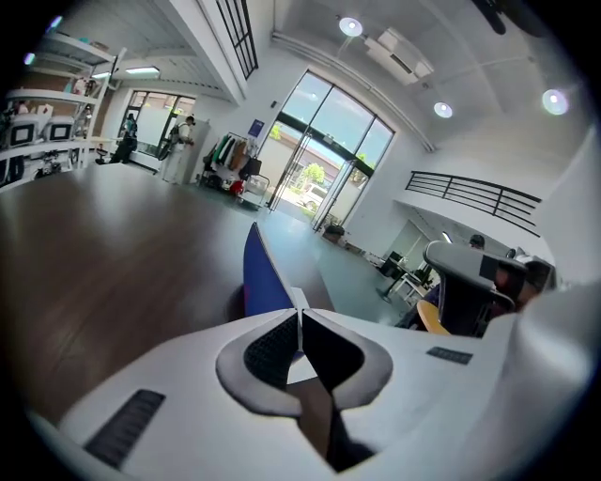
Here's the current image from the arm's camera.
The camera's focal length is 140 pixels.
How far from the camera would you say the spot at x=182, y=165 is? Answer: 263 centimetres
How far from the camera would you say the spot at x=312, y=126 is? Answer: 332 centimetres
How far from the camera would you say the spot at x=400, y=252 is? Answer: 518 centimetres
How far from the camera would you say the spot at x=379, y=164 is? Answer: 377 centimetres
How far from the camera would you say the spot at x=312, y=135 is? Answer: 342 centimetres
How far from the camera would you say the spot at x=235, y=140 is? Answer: 281 centimetres
